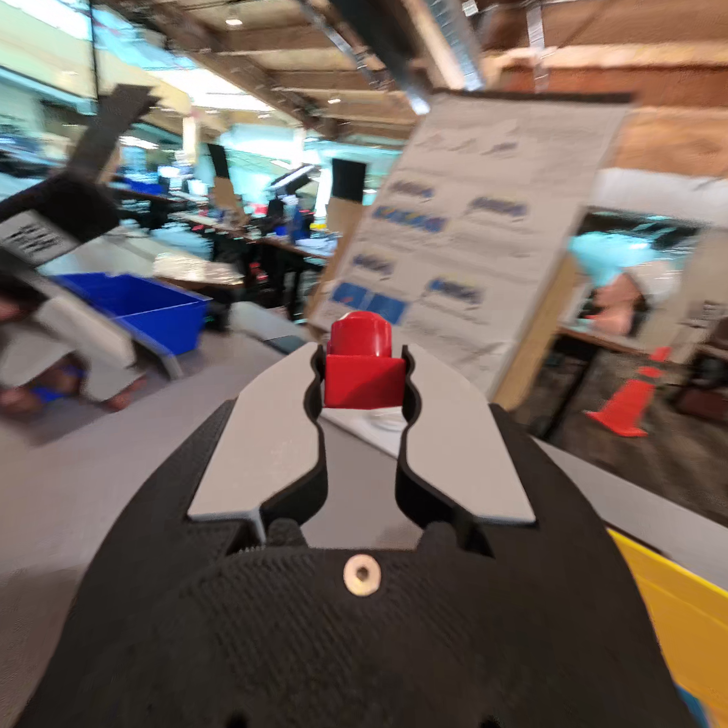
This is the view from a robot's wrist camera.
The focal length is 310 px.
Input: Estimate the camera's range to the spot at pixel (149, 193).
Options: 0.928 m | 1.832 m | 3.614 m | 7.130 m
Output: 3.614 m
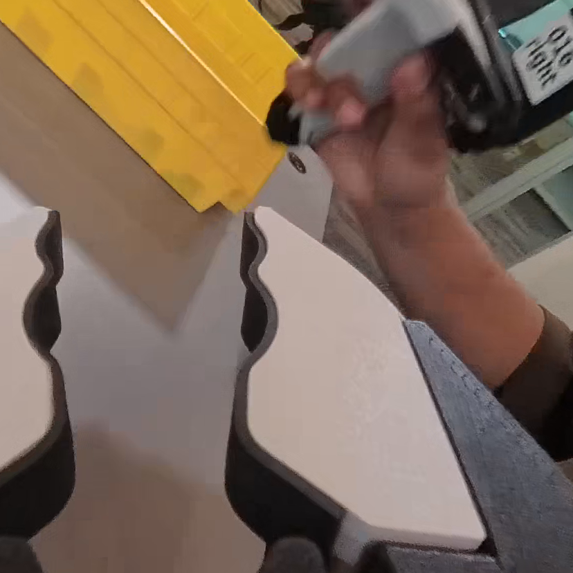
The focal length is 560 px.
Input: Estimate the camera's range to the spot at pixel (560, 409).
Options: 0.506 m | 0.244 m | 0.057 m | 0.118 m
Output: 0.506 m
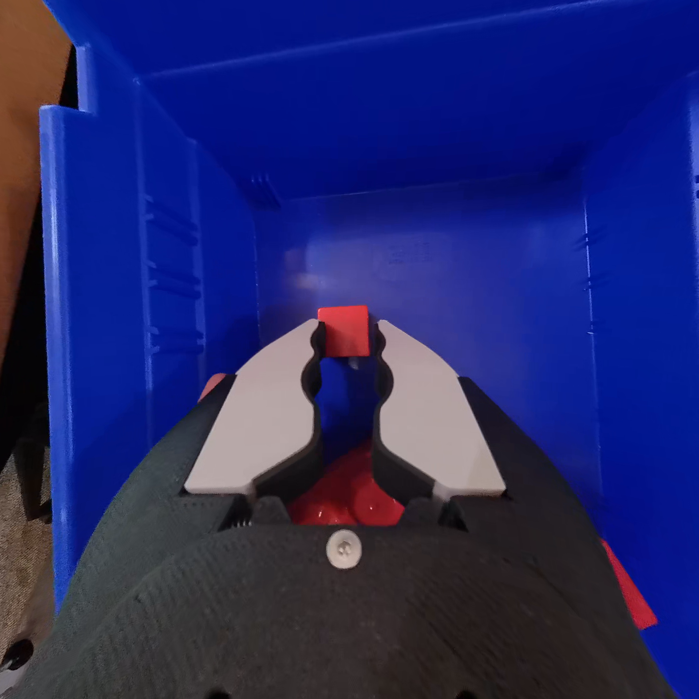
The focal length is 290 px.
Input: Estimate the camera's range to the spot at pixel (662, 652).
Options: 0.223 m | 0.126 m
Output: 0.126 m
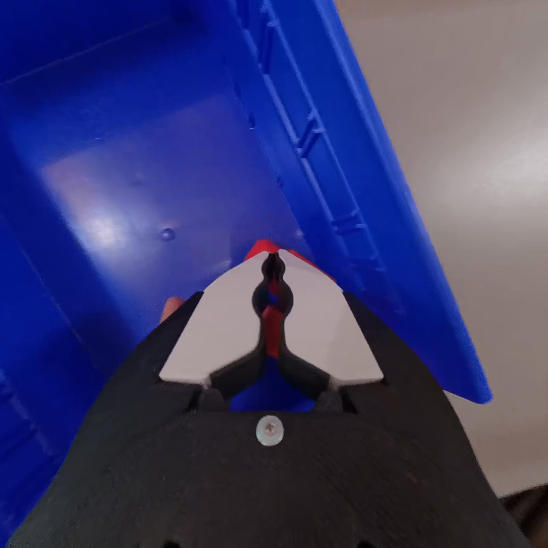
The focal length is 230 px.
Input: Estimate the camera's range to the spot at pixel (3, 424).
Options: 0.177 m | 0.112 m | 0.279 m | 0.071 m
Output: 0.112 m
